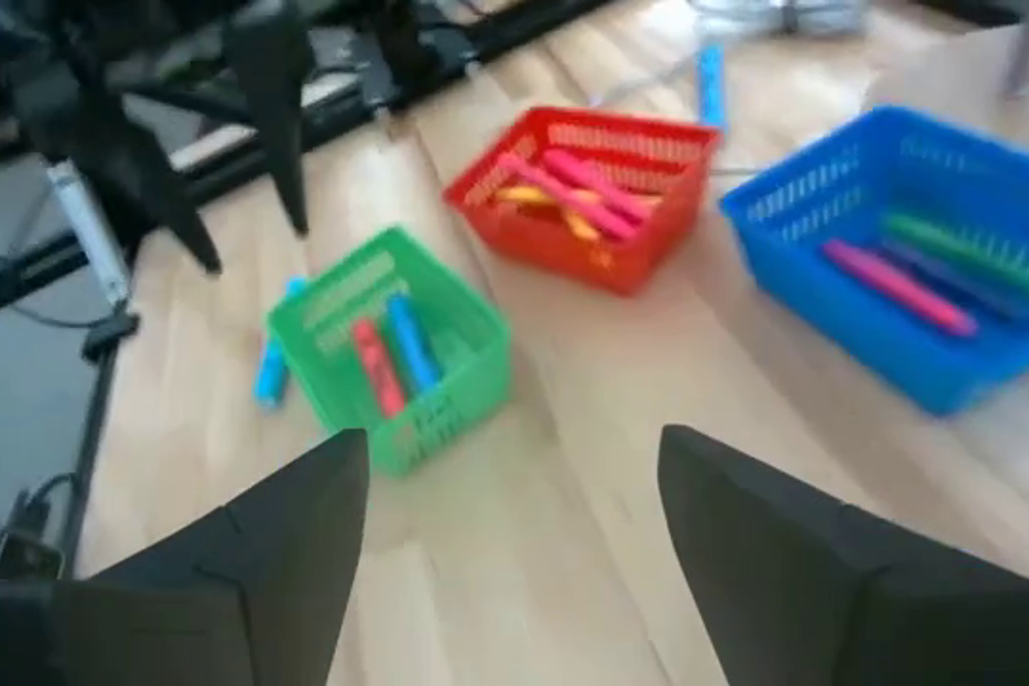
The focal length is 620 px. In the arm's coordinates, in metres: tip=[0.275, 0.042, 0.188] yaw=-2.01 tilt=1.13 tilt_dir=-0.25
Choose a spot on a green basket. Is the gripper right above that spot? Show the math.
Green basket: pixel (393, 357)
Spot straight below the gripper: below the image
Gap right in the image: about -0.136 m
Gap up in the image: about 0.222 m
Image right, in the arm's axes = (cos(yaw), sin(yaw)) = (cos(-2.01), sin(-2.01)) = (-0.425, -0.905)
Image up, in the arm's axes = (-sin(yaw), cos(yaw)) = (0.905, -0.425)
Move = gap right * image right + gap up * image up = -0.136 * (-0.425, -0.905) + 0.222 * (0.905, -0.425) = (0.259, 0.029) m
Target = tip + move = (0.275, 0.042) + (0.259, 0.029) = (0.534, 0.071) m
Distance to move = sqrt(0.259^2 + 0.029^2) = 0.261 m
Lined up (within 0.02 m)? 0.261 >= 0.02, so no
